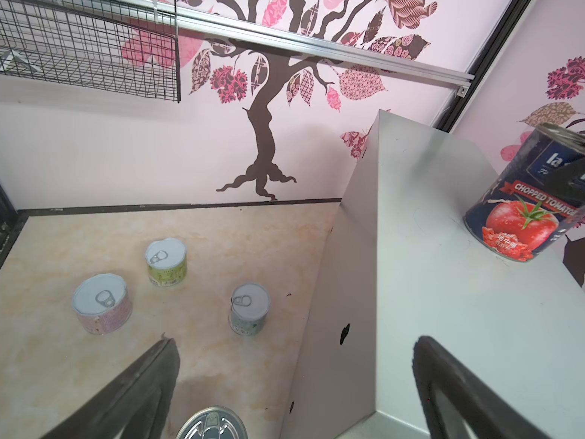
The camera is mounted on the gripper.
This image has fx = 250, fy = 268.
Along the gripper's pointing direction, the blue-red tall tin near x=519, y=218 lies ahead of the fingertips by 140 millimeters.
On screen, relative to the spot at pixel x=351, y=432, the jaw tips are higher.
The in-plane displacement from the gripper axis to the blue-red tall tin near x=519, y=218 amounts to 212 millimeters right and 23 millimeters down.
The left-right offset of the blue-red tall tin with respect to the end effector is 212 millimeters right.
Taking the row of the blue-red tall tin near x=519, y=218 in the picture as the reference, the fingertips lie below it.
